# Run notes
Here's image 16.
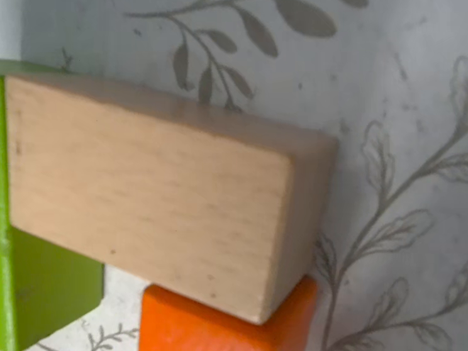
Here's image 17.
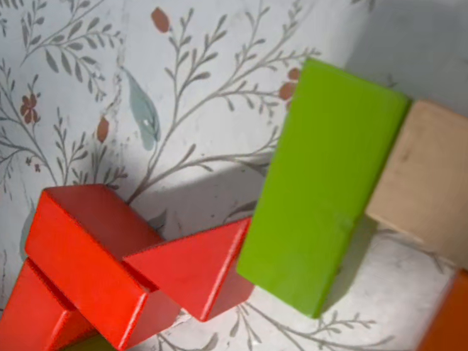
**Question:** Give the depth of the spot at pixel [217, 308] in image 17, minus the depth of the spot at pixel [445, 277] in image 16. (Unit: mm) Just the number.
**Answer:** 54

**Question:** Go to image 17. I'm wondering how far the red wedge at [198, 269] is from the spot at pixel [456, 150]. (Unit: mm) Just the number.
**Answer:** 83

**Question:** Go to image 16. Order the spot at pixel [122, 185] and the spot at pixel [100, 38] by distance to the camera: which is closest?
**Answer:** spot at pixel [122, 185]

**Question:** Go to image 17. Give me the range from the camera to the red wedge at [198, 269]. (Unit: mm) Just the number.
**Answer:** 135

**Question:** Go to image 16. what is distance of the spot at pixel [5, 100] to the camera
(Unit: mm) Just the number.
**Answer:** 93

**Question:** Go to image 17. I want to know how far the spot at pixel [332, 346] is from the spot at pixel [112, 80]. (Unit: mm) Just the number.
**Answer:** 133

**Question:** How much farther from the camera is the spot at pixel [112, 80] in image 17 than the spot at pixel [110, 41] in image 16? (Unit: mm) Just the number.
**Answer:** 77

